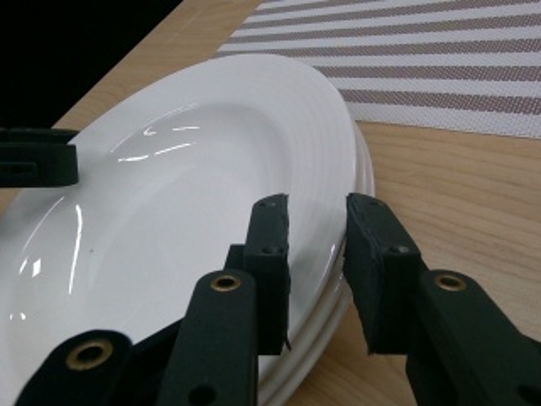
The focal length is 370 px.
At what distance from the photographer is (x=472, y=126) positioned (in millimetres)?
173

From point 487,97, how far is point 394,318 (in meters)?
0.16

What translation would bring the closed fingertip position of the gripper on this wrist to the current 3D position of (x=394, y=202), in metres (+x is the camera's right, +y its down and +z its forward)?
(0.044, -0.007, 0.058)

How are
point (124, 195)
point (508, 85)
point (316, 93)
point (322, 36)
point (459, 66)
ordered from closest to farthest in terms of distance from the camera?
point (316, 93) < point (508, 85) < point (459, 66) < point (124, 195) < point (322, 36)

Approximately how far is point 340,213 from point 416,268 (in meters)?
0.03

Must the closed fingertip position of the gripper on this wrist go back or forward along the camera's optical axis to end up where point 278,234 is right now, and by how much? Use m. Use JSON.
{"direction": "back", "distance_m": 0.033}

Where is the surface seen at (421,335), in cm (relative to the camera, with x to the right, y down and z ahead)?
(2.9, 2.5, 6.9)

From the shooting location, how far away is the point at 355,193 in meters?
0.10

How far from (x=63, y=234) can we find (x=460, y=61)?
24.9 cm

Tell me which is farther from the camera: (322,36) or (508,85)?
(322,36)

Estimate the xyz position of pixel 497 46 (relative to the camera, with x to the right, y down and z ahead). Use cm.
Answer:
(12.6, -8.7, 19.6)

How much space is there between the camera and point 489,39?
0.20 m

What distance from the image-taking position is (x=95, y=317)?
0.19 m

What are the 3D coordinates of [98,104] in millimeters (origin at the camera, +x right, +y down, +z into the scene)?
(-195, -113, 426)

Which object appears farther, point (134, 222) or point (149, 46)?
point (149, 46)

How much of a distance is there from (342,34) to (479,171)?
0.17m

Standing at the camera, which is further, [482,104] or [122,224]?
[122,224]

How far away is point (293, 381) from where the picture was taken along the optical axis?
0.09 m

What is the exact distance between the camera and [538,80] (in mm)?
171

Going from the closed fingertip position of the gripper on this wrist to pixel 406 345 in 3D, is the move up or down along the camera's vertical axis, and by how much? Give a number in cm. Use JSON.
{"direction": "down", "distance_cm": 2.3}

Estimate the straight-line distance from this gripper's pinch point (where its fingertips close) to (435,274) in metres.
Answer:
0.05

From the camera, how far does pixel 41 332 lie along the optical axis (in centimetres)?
18.5

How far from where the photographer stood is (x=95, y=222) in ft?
0.73

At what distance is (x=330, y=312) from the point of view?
0.10 metres

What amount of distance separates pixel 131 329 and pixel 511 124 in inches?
7.97

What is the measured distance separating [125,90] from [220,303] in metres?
0.41

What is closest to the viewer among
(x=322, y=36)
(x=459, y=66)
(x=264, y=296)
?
(x=264, y=296)
